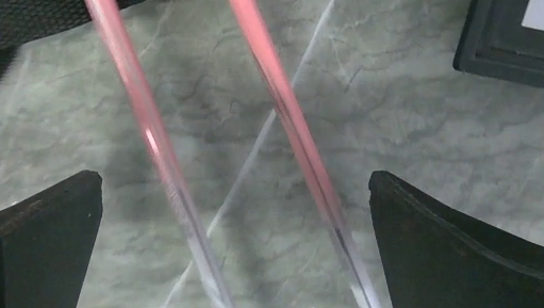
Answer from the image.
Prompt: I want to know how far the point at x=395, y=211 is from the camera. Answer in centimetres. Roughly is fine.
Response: 13

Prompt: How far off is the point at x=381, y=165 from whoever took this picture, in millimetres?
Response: 162

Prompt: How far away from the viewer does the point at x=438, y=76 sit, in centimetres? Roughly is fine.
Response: 15

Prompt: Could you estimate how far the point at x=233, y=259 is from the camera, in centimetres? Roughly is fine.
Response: 17

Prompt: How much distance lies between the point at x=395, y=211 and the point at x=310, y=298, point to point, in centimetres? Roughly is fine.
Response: 7

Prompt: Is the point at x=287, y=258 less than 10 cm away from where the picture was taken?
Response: no

